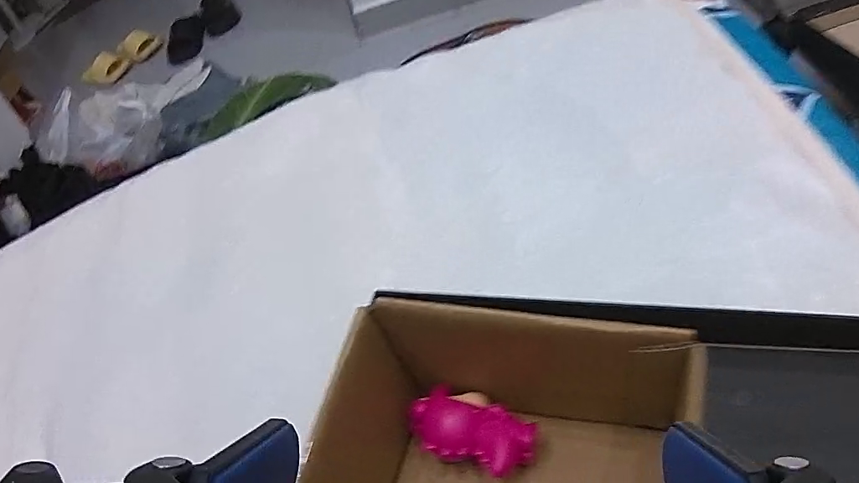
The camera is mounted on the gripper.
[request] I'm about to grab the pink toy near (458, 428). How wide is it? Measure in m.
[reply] I'd put it at 0.031 m.
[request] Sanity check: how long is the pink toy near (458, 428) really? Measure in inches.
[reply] 2.5 in.
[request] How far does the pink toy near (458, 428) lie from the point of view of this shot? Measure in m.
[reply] I'd say 0.290 m.
